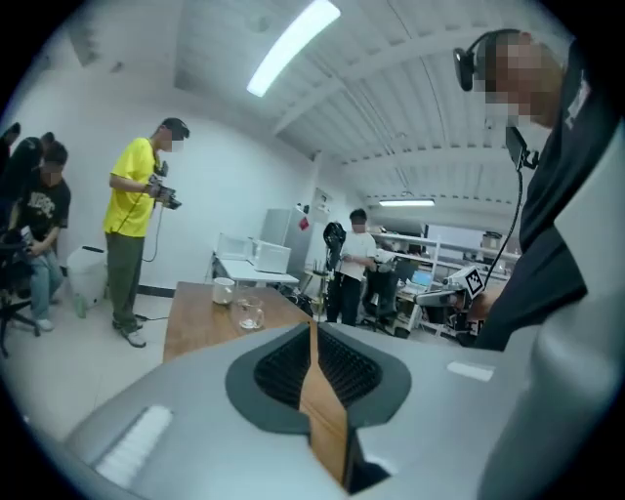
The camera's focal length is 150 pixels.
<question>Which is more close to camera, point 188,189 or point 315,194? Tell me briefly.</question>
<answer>Point 188,189 is nearer.</answer>
